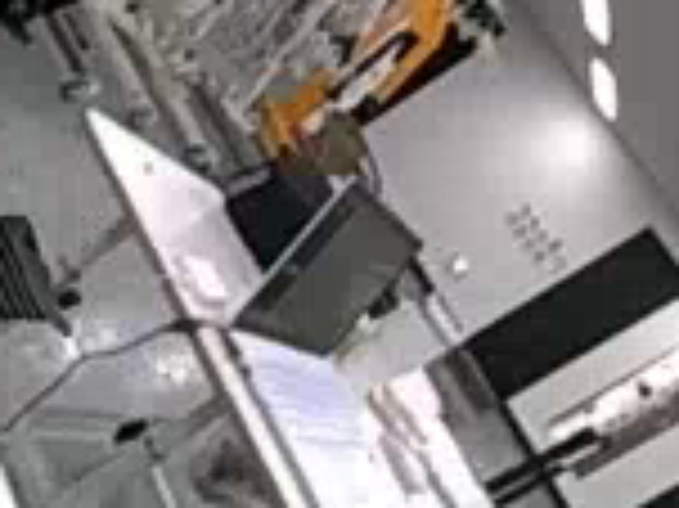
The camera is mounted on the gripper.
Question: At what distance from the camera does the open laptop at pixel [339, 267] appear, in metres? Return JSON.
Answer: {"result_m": 1.242}

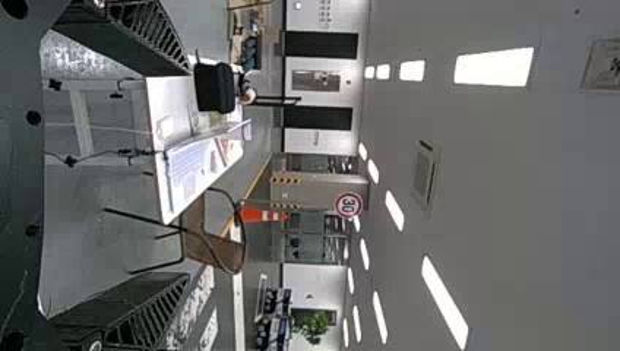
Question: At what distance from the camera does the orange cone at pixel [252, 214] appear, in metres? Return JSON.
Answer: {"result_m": 4.979}

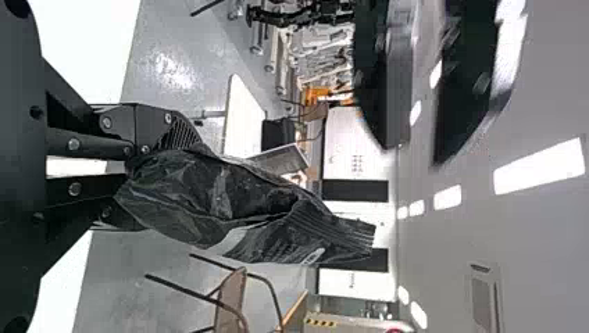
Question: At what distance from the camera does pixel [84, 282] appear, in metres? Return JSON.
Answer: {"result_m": 1.290}

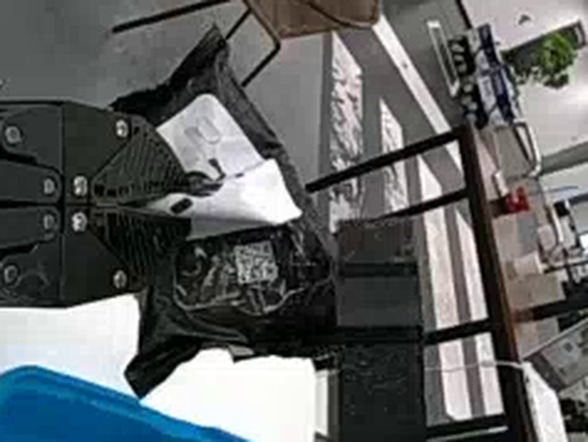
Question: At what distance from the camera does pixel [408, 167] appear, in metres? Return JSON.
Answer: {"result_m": 4.251}

